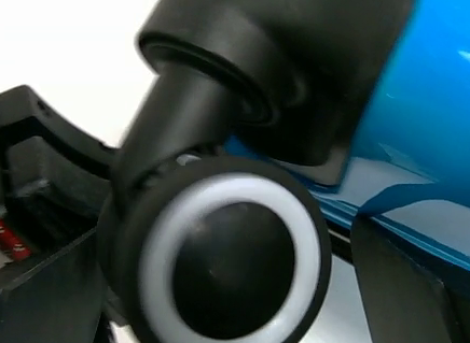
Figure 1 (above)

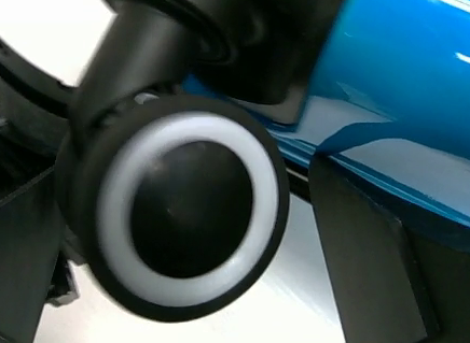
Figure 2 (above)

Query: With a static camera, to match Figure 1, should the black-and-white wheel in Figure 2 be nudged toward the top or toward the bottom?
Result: toward the bottom
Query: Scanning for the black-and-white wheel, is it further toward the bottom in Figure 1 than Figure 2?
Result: yes
